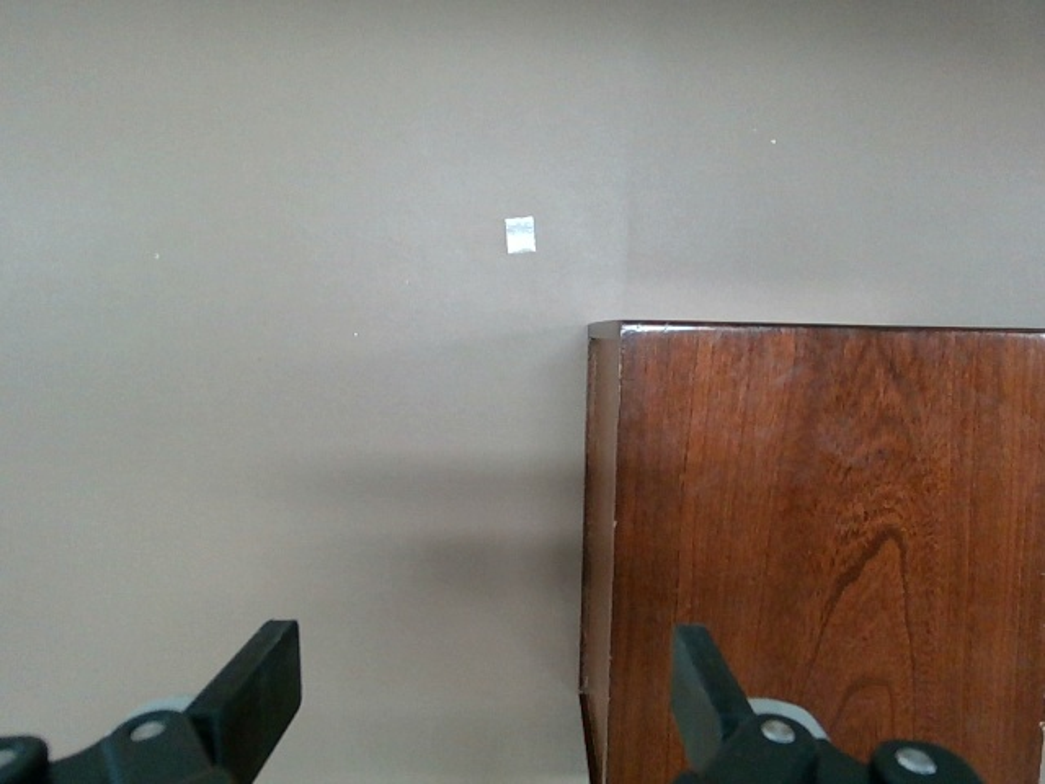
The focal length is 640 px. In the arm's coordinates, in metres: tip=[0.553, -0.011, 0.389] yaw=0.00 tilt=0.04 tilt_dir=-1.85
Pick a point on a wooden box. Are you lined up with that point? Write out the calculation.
Wooden box: at (822, 494)
Spot straight below the gripper: (521, 413)
Error right in the image ~ 0.172 m
Error up in the image ~ -0.018 m
Image right, in the arm's axes = (cos(yaw), sin(yaw)) = (cos(0.00), sin(0.00)) = (1.000, 0.000)
Image up, in the arm's axes = (-sin(yaw), cos(yaw)) = (0.000, 1.000)
Move = error right * image right + error up * image up = 0.172 * (1.000, 0.000) + (-0.018) * (0.000, 1.000) = (0.172, -0.018) m
Target = tip + move = (0.553, -0.011) + (0.172, -0.018) = (0.725, -0.029) m
Distance to move = sqrt(0.172**2 + (-0.018)**2) = 0.173 m
Lined up (within 0.02 m)? 0.173 >= 0.02, so no
